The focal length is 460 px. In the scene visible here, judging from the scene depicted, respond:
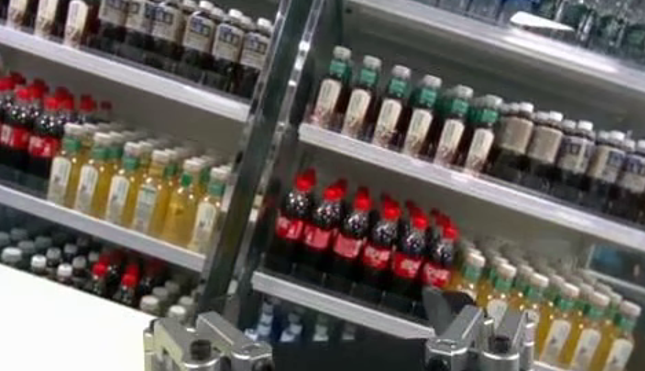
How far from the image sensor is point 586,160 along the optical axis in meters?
1.003

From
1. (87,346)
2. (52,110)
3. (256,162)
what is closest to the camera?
(87,346)

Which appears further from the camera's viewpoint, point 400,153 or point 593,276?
point 593,276

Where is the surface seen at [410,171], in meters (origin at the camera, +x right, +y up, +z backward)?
(0.192, 0.031, -0.999)

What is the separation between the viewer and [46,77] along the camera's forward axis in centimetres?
136.0

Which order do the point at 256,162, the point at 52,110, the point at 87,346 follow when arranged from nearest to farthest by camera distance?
1. the point at 87,346
2. the point at 256,162
3. the point at 52,110

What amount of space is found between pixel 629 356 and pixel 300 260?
0.764 meters

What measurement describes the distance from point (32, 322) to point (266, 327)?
724mm

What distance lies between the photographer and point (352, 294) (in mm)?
1035

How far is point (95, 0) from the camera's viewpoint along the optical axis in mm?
1068

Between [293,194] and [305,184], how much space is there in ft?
0.118

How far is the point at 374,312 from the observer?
3.262 feet

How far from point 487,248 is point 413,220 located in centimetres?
25.0

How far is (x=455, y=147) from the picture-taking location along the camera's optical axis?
1.023 meters

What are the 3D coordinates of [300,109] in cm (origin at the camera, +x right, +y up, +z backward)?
(-4.6, 16.0, -96.8)

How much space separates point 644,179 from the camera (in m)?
0.990

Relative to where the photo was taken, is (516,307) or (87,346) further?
(516,307)

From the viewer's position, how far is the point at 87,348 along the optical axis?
423 mm

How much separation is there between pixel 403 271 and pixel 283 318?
1.261 ft

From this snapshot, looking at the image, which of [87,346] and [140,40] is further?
[140,40]

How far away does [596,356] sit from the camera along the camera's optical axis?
100.1 centimetres

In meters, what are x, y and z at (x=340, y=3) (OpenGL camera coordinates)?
(0.039, 0.401, -1.019)

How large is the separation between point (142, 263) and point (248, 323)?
0.329m
